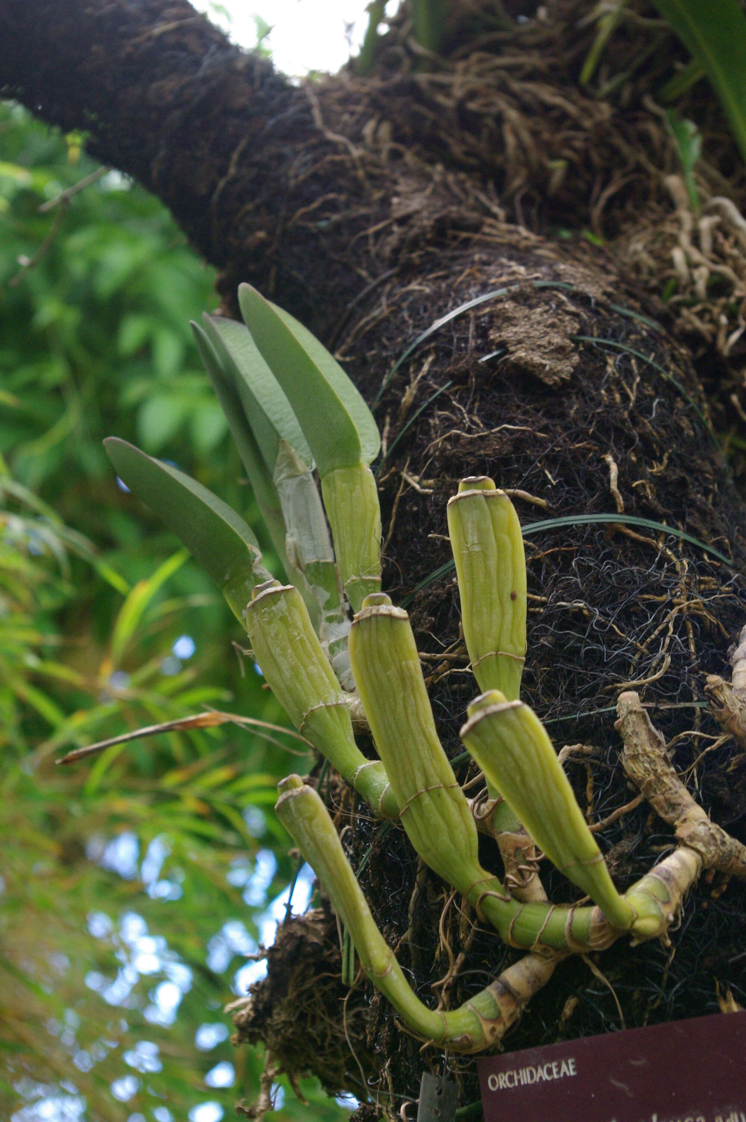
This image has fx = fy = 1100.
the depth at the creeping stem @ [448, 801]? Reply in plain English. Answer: Roughly 37.4 cm.
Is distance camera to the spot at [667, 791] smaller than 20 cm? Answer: no
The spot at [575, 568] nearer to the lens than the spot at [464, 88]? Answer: yes
